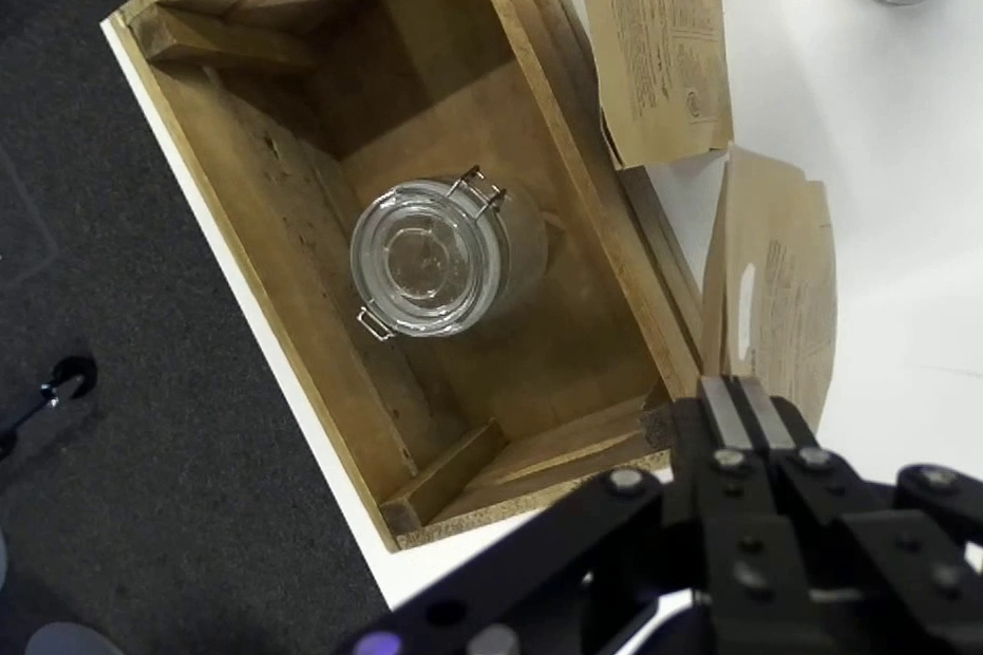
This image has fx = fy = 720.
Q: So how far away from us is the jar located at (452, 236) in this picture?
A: Maybe 42.8 cm.
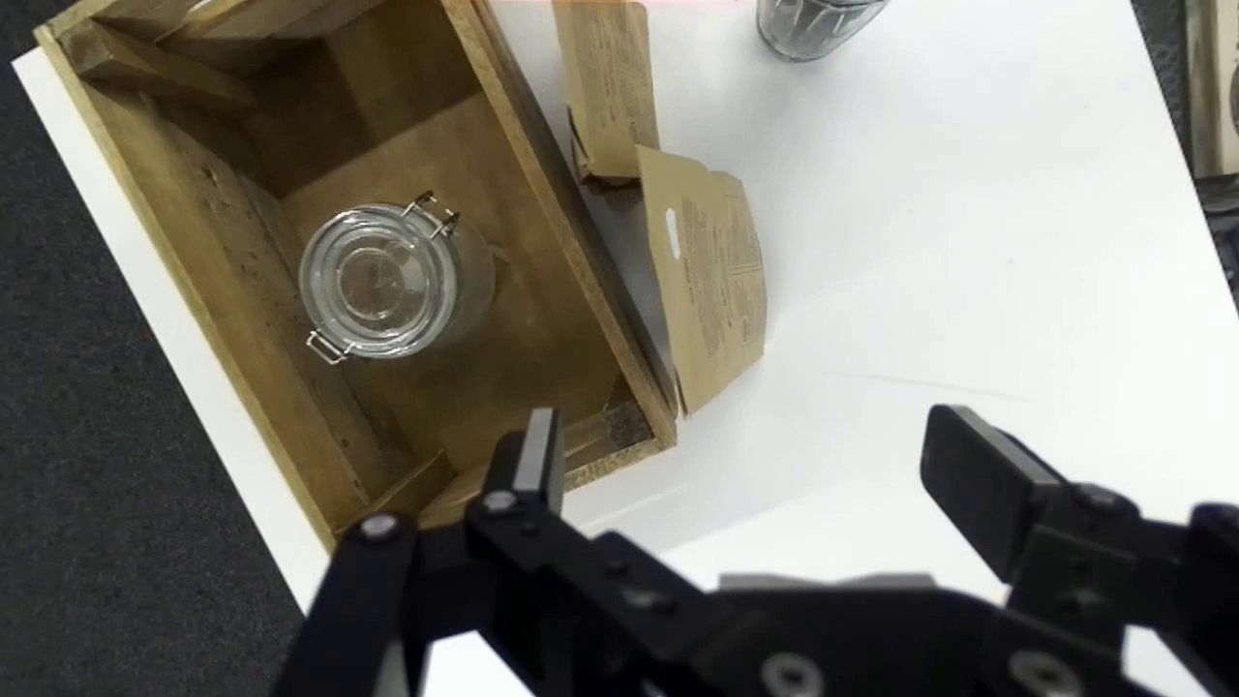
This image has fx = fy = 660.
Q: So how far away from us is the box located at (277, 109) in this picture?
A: Maybe 49.5 cm.
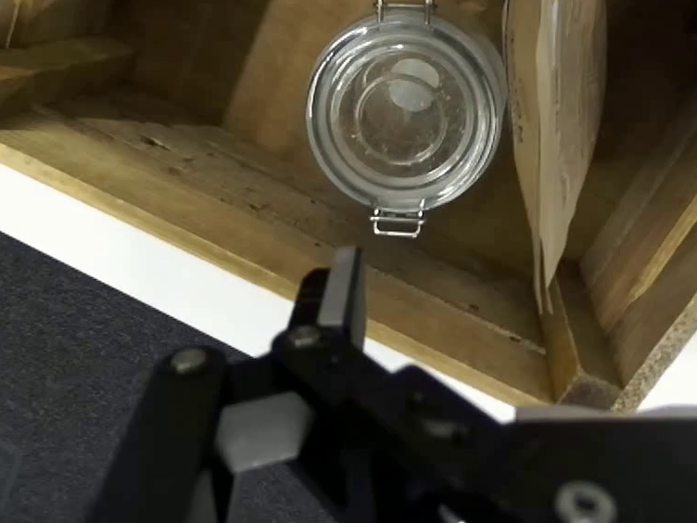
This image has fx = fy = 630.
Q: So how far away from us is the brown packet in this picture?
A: Maybe 19.7 cm.
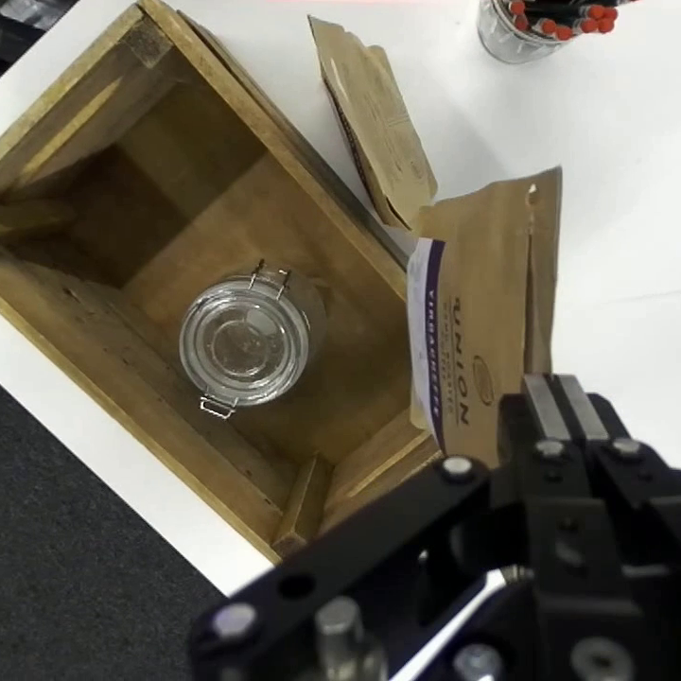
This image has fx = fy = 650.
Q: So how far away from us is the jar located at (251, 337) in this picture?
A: Maybe 48.1 cm.
